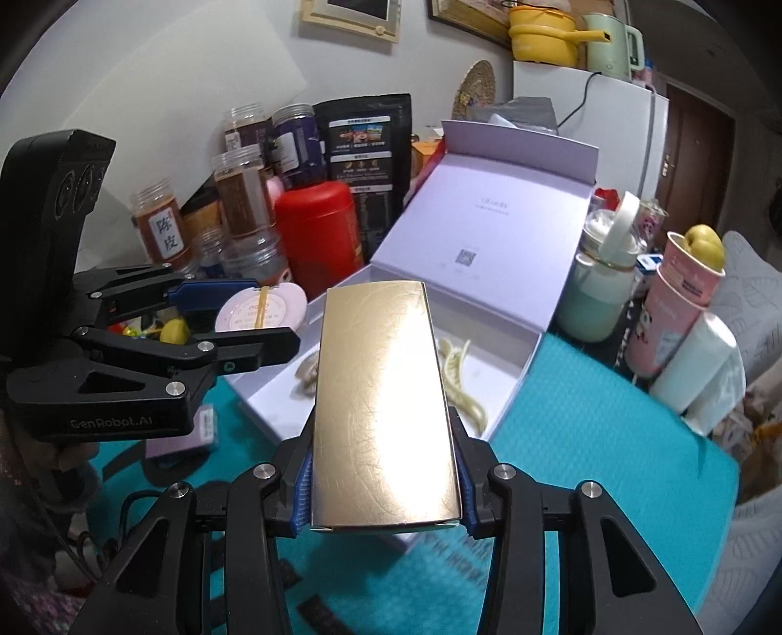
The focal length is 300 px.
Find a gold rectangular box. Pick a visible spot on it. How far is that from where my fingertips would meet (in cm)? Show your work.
Where the fingertips would meet: pixel (387, 416), depth ≈ 12.9 cm
Gold rectangular box: pixel (384, 406), depth ≈ 9.3 cm
Forward = object depth - fingertip depth = 9.3 - 12.9 = -3.6 cm
Right of the fingertips ≈ -0.1 cm
Down from the fingertips ≈ -1.4 cm
Distance = √(forward² + right² + down²) = √((-3.6)² + (-0.1)² + (-1.4)²) = 3.9 cm
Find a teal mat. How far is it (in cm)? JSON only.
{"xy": [611, 440], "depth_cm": 22.1}
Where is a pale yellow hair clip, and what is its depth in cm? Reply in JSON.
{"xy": [469, 404], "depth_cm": 25.9}
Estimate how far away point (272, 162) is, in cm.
35.2
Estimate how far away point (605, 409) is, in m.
0.246
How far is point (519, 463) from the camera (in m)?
0.228
